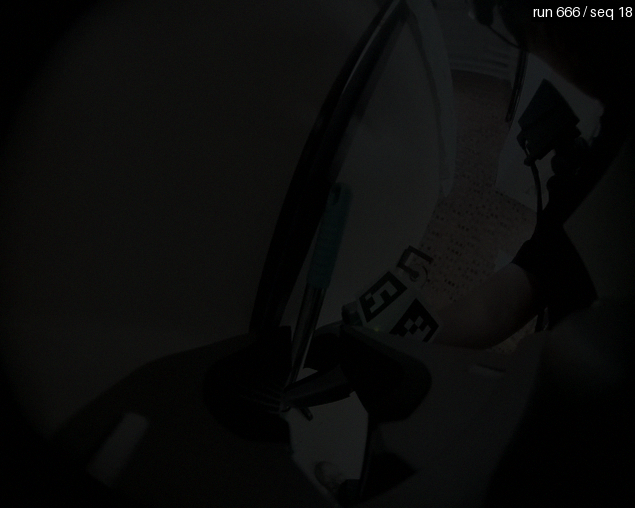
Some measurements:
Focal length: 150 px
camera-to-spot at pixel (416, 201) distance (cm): 38.3
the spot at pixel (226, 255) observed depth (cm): 10.2
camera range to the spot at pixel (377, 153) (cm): 16.1
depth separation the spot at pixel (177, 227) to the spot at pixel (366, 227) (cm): 15.1
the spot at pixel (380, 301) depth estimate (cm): 14.1
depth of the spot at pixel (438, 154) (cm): 39.9
